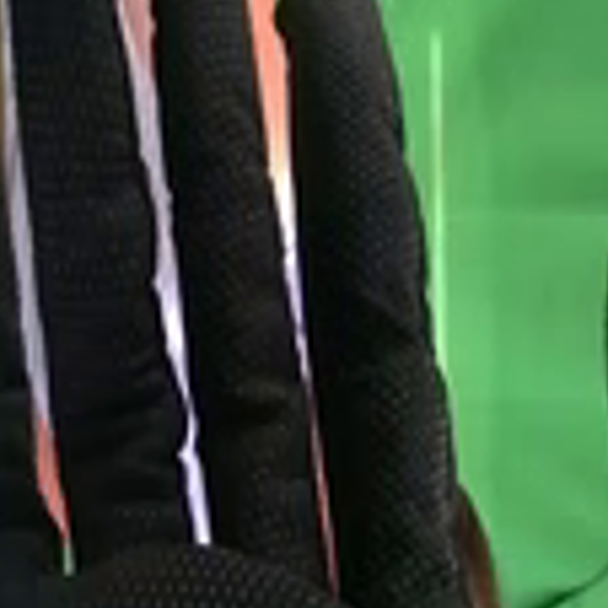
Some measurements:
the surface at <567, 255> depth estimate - 4.3 feet
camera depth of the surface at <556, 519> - 4.3 feet
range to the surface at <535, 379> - 4.3 feet
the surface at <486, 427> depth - 4.3 feet
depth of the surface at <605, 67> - 4.2 feet
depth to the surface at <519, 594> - 4.2 feet
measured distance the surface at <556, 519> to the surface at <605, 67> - 1.7 feet
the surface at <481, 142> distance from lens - 4.2 feet
